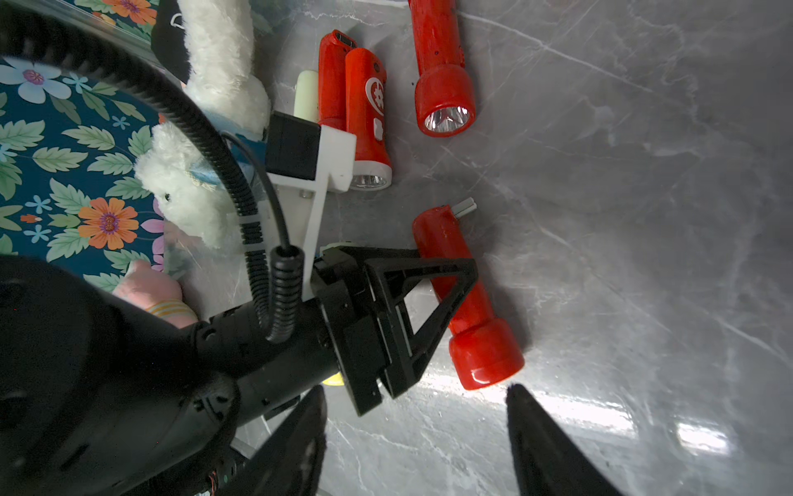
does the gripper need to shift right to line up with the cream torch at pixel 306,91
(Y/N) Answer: N
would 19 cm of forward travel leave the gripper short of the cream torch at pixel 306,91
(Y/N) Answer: Y
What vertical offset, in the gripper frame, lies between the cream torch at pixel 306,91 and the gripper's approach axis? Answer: About 8.9 cm up.
